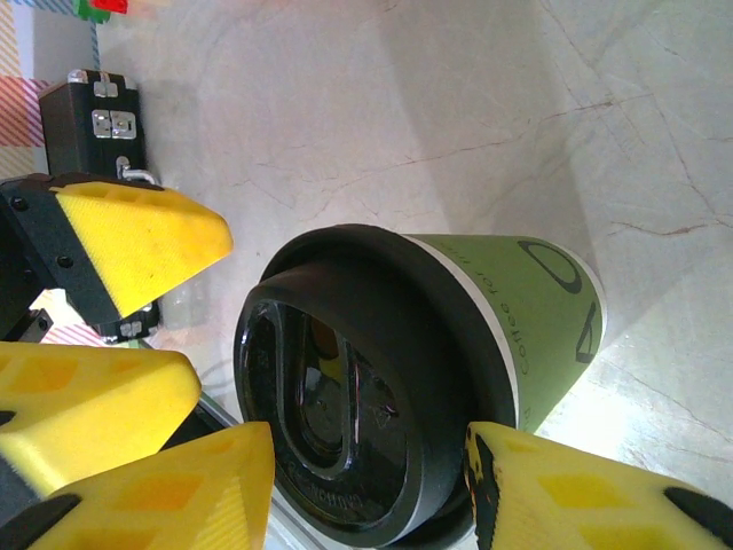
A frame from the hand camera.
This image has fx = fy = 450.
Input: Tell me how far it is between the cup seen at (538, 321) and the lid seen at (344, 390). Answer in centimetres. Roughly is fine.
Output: 6 cm.
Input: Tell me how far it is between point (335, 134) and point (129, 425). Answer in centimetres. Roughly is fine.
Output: 22 cm.
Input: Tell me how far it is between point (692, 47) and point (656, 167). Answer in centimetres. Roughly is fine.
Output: 4 cm.
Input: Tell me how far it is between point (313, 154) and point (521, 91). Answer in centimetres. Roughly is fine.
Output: 15 cm.
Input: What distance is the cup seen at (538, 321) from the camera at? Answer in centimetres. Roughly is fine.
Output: 12 cm.
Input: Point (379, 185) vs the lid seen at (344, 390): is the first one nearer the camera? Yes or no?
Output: No.
